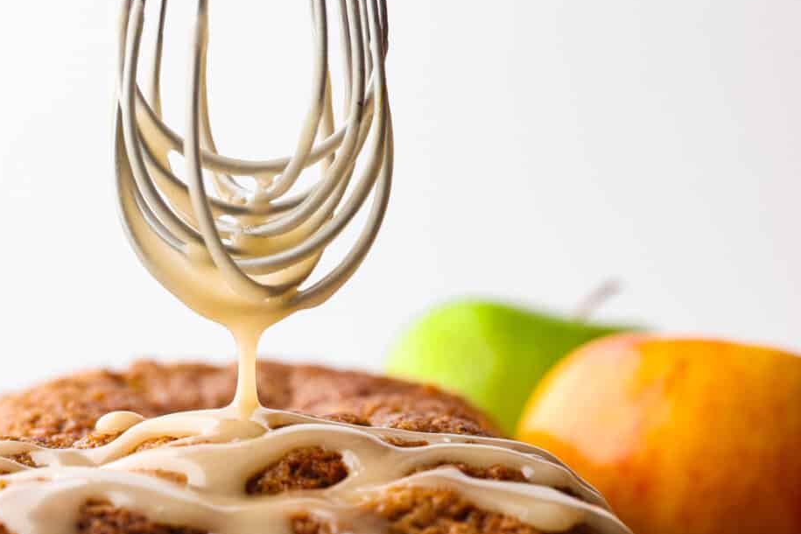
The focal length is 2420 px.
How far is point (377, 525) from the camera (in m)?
0.340
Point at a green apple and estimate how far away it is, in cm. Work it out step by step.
Pixel: (487, 353)
Opposite edges: (389, 356), (628, 327)
Span in the image = sqrt((628 - 389)^2 + (356 - 327)^2) = 241 px
Real span: about 5.7 cm
Depth = focal length * real span / span in the image = 2420 * 5.7 / 241 = 57.2 cm
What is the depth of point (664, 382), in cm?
46.1
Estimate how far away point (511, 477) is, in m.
0.358
